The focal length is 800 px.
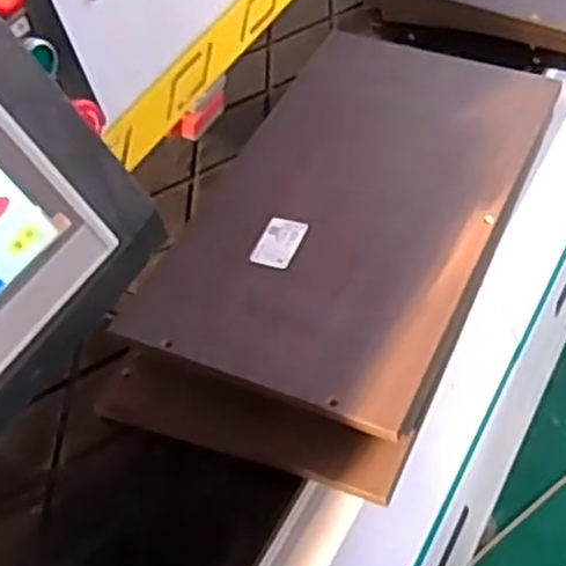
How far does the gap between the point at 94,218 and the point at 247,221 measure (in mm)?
330

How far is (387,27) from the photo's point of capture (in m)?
1.13

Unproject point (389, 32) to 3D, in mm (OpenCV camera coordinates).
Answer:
(154, -354, 1136)

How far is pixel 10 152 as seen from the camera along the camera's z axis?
1.586ft

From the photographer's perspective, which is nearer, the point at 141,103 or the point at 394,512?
the point at 141,103

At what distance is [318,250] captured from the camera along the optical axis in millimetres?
812

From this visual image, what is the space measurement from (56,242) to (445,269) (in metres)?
0.39

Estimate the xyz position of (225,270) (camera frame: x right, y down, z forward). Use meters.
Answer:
(-0.054, -0.012, 0.806)

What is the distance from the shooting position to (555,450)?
5.195 ft

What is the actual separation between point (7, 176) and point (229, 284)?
336 mm

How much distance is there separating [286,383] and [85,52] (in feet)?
1.03

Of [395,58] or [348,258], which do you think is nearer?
[348,258]

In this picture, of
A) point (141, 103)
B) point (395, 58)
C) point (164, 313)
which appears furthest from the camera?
point (395, 58)

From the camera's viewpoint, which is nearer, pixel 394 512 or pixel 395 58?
pixel 394 512

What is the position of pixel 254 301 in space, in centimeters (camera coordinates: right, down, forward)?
(-2.5, 1.9, 78.1)

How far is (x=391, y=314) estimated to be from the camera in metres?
0.75

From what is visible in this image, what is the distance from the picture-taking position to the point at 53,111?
0.51 metres

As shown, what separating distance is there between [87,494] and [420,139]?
50.3cm

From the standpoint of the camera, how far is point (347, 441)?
703 mm

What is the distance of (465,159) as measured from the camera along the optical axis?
86.0cm

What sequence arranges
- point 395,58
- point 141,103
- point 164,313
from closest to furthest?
point 141,103 → point 164,313 → point 395,58

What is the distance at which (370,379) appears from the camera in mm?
704

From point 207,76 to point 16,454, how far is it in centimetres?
42.4
